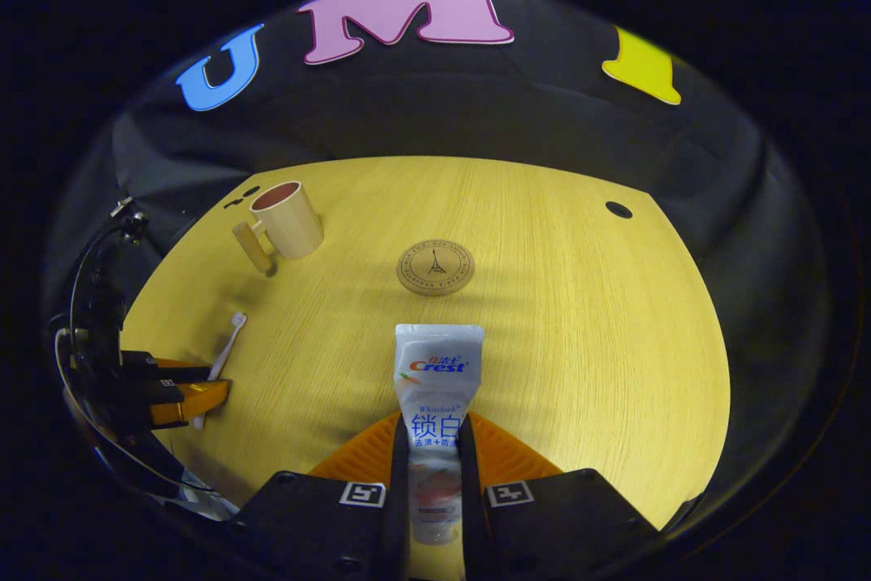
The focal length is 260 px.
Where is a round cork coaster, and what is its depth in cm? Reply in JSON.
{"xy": [435, 263], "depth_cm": 31.0}
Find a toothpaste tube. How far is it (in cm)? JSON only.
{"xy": [440, 347], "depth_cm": 14.0}
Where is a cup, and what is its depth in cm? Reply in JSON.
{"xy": [286, 218], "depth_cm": 28.7}
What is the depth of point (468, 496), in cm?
6.6
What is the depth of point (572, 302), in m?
0.260
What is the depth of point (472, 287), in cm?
28.4
